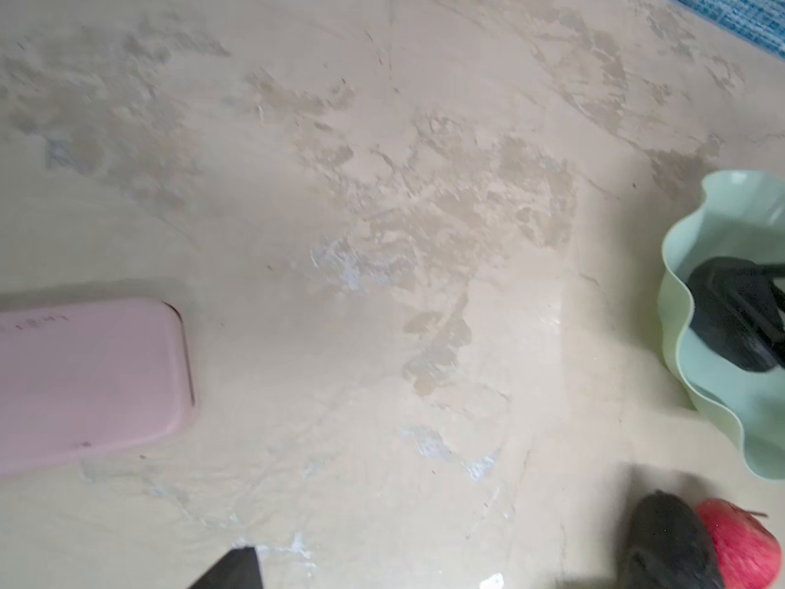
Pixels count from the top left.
<question>If this image were rotated 180 degrees, which side of the gripper would the red apple be on, right or left?</question>
<answer>left</answer>
<question>Does the red apple lie within pixel columns 0 to width / 2?</question>
<answer>no</answer>
